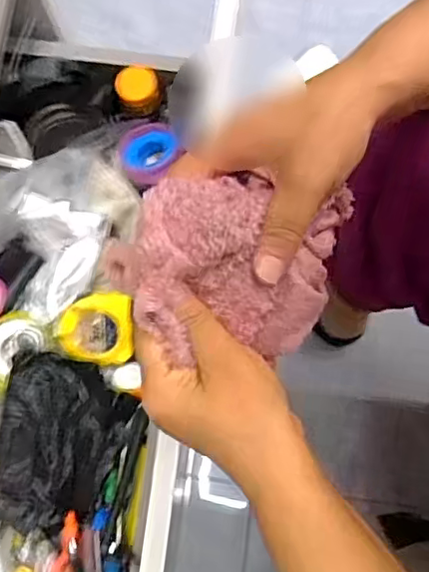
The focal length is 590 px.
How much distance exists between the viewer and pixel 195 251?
0.987 feet

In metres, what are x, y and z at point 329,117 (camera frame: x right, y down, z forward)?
(0.061, -0.089, 0.310)

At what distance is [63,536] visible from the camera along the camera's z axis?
590 mm

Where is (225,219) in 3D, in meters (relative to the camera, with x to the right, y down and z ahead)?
(0.006, -0.034, 0.301)

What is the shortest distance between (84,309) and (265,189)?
0.338 metres

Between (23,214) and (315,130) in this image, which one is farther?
(23,214)

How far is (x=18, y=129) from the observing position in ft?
2.163

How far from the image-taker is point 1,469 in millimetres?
599

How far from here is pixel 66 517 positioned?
58.8 cm

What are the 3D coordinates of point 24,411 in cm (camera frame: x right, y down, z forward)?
(-18.8, 12.4, 59.1)

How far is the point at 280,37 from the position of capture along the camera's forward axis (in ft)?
3.250

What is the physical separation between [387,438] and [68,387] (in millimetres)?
468

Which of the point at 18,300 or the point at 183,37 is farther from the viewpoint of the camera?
the point at 183,37

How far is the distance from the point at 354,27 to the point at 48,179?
2.045ft

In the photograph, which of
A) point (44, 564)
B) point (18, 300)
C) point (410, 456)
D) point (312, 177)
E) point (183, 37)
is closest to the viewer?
point (312, 177)

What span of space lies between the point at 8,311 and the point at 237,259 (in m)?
0.404

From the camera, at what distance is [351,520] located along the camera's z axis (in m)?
0.310

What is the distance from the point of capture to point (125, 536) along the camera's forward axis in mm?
614

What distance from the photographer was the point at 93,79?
2.193 feet

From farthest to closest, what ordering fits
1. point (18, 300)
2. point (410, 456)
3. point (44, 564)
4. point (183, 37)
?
point (183, 37) > point (410, 456) > point (18, 300) > point (44, 564)

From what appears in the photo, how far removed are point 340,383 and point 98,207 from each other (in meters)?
0.435

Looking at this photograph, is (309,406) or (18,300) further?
(309,406)

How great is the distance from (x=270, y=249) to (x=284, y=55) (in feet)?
2.578
